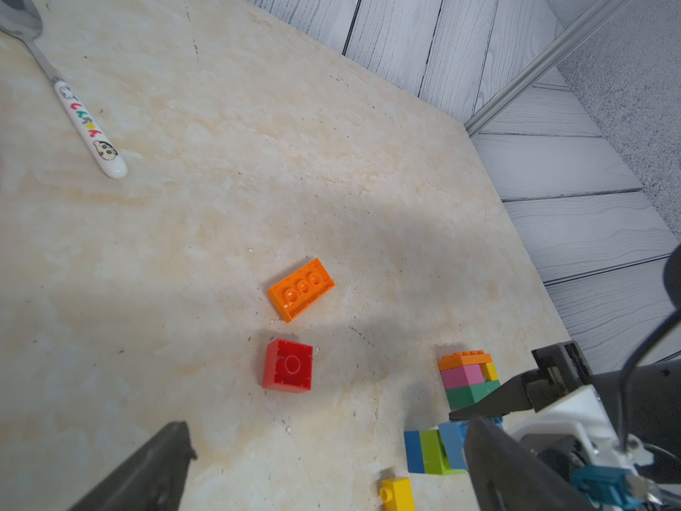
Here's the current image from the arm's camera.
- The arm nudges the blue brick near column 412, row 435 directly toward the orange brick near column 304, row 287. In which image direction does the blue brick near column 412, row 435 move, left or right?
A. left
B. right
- A. left
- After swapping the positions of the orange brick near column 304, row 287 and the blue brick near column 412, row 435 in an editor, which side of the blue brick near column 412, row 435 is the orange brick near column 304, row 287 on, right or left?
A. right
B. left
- A. right
